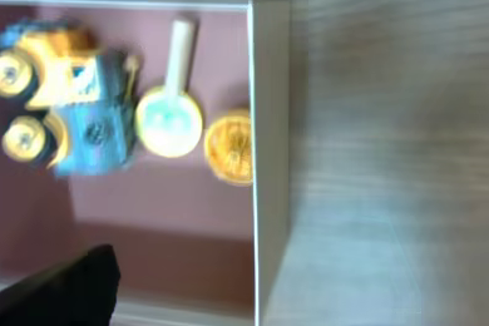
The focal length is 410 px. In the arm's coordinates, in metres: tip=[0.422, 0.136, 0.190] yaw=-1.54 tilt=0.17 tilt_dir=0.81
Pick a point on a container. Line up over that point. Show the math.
Container: pixel (196, 228)
Going straight down, the gripper lands at: (341, 84)
Offset right in the image ≈ -0.116 m
Offset up in the image ≈ -0.125 m
Image right, in the arm's axes = (cos(yaw), sin(yaw)) = (cos(-1.54), sin(-1.54)) = (0.031, -1.000)
Image up, in the arm's axes = (-sin(yaw), cos(yaw)) = (1.000, 0.031)
Move = offset right × image right + offset up × image up = -0.116 × (0.031, -1.000) + (-0.125) × (1.000, 0.031) = (-0.129, 0.112) m
Target = tip + move = (0.422, 0.136) + (-0.129, 0.112) = (0.293, 0.248) m
Length of the move = √((-0.129)² + 0.112²) = 0.171 m
Lined up to begin with (within 0.02 m)? 0.171 ≥ 0.02, so no
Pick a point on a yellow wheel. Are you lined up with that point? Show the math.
Yellow wheel: pixel (11, 80)
Going straight down, the gripper lands at: (341, 84)
Offset right in the image ≈ -0.196 m
Offset up in the image ≈ 0.010 m
Image right, in the arm's axes = (cos(yaw), sin(yaw)) = (cos(-1.54), sin(-1.54)) = (0.031, -1.000)
Image up, in the arm's axes = (-sin(yaw), cos(yaw)) = (1.000, 0.031)
Move = offset right × image right + offset up × image up = -0.196 × (0.031, -1.000) + 0.010 × (1.000, 0.031) = (0.004, 0.196) m
Target = tip + move = (0.422, 0.136) + (0.004, 0.196) = (0.426, 0.332) m
Length of the move = √(0.004² + 0.196²) = 0.196 m
Lined up (within 0.02 m)? 0.196 ≥ 0.02, so no
